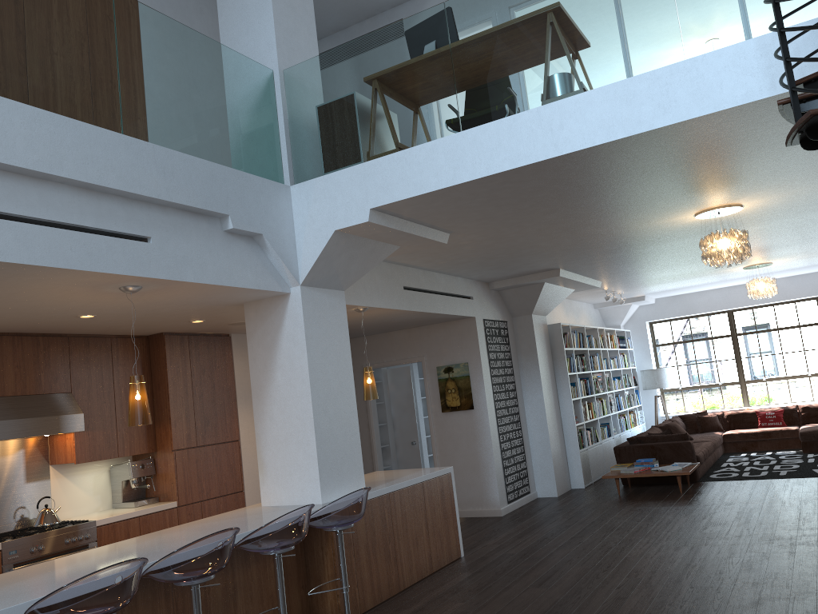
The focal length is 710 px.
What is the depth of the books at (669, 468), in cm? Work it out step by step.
Opposite edges: (652, 471), (683, 466)
Physical span ~ 40.6 cm
Span in pixels = sqrt((683 - 652)**2 + (471 - 466)**2) = 31 px
Depth = focal length * physical span / span in pixels = 710 * 40.6 / 31 = 929.9 cm
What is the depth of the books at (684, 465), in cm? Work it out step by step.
Opposite edges: (672, 464), (699, 464)
Physical span ~ 35.5 cm
Span in pixels = 699 - 672 = 27 px
Depth = focal length * physical span / span in pixels = 710 * 35.5 / 27 = 933.5 cm
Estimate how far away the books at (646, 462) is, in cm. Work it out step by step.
Opposite edges: (635, 461), (658, 463)
Physical span ~ 32.6 cm
Span in pixels = sqrt((658 - 635)**2 + (463 - 461)**2) = 23 px
Depth = focal length * physical span / span in pixels = 710 * 32.6 / 23 = 1006.3 cm
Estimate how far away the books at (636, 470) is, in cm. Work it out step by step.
Opposite edges: (619, 471), (650, 469)
Physical span ~ 40.4 cm
Span in pixels = sqrt((650 - 619)**2 + (471 - 469)**2) = 31 px
Depth = focal length * physical span / span in pixels = 710 * 40.4 / 31 = 925.3 cm
